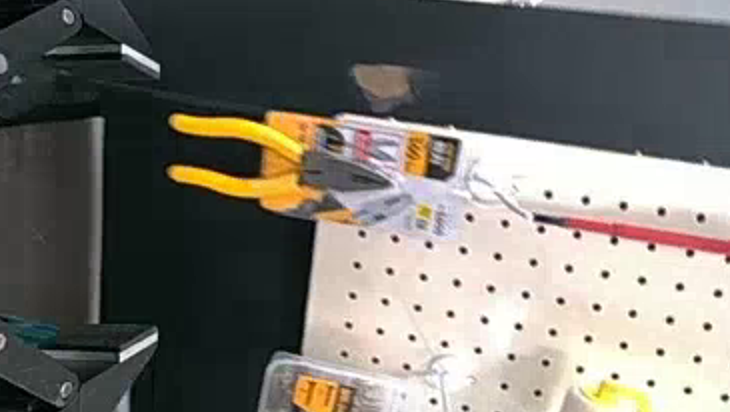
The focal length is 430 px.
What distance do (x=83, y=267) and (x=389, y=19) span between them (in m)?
0.416

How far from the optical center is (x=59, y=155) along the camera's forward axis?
41.0 centimetres

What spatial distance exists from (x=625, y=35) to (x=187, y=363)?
1.778 ft

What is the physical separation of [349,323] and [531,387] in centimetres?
17.0

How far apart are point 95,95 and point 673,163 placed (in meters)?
0.539

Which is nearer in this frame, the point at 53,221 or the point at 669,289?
the point at 669,289

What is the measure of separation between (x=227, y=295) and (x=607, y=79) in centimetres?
42.1

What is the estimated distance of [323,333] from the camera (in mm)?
401

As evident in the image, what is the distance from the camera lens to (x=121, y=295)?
1.586 feet

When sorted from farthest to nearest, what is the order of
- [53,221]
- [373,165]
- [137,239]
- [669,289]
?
1. [137,239]
2. [53,221]
3. [669,289]
4. [373,165]

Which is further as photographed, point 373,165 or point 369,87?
point 369,87

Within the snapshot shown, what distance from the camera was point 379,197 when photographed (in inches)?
11.67

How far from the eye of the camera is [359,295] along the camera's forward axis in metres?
0.389

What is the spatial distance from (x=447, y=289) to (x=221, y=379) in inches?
10.92

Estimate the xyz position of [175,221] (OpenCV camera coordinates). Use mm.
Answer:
(-205, 16, 459)

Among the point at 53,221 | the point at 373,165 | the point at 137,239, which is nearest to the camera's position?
the point at 373,165

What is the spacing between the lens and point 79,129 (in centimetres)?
43.1

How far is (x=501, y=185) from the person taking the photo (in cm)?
35.5

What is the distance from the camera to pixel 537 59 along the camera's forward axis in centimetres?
38.4

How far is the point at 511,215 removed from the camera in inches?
14.19

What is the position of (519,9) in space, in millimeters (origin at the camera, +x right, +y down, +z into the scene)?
(135, -173, 380)

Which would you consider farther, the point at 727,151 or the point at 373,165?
the point at 727,151

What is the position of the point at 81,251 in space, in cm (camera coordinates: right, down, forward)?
(-30.9, 4.9, 45.9)
